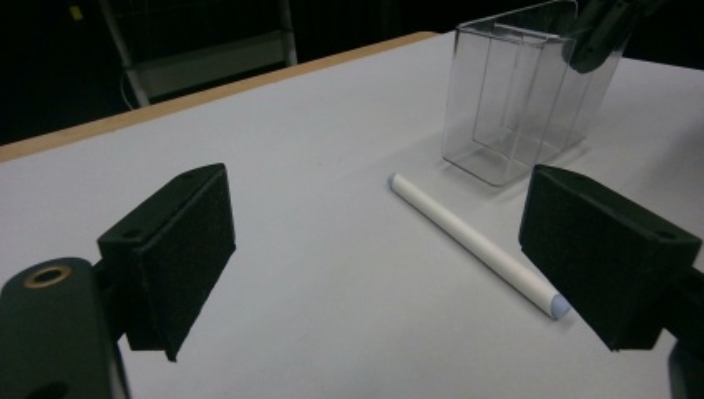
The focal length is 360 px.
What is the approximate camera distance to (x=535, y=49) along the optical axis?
8.13 inches

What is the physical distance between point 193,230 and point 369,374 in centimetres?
12.8

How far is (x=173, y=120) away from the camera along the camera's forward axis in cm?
40.8

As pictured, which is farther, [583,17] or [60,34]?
[60,34]

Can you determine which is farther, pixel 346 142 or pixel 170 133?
pixel 170 133

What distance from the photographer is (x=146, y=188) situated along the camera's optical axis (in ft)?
0.993

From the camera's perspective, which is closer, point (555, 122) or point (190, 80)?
point (555, 122)

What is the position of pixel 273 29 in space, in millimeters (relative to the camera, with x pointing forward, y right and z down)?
(2016, -444, -958)

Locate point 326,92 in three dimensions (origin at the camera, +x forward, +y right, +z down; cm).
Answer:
(45.5, -3.3, -13.5)

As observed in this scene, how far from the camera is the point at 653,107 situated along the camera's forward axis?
0.378m

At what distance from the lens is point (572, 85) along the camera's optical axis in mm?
253

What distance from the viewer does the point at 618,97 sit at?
402mm

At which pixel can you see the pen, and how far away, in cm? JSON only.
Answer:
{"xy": [475, 243], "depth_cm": 22.2}

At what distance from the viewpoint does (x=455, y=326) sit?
189 millimetres

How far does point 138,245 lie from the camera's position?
6.3 centimetres

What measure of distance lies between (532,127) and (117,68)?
1796mm

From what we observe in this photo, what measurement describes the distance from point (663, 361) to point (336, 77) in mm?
438

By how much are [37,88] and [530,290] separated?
1.977 metres
